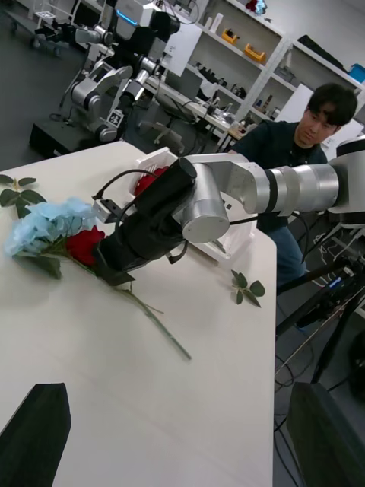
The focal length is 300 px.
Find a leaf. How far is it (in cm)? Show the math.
Location: (256, 288)
Edges: (252, 283), (263, 295)
Size in the image = √((263 - 252)² + (295 - 283)²) = 16 px
Actual size ≈ 4.5 cm
Depth = focal length · actual size / size in the image = 300 · 4.5 / 16 = 84.4 cm
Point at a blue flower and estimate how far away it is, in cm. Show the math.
Location: (42, 225)
Edges: (37, 204), (54, 240)
Size in the image = √((54 - 37)² + (240 - 204)²) = 40 px
Actual size ≈ 6.8 cm
Depth = focal length · actual size / size in the image = 300 · 6.8 / 40 = 51.0 cm
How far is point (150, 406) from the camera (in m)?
0.429
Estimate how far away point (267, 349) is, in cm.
65.8
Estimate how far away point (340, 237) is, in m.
4.296
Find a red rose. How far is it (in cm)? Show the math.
Location: (81, 247)
Edges: (77, 260), (88, 230)
Size in the image = √((88 - 77)² + (260 - 230)²) = 32 px
Actual size ≈ 5.9 cm
Depth = focal length · actual size / size in the image = 300 · 5.9 / 32 = 55.3 cm
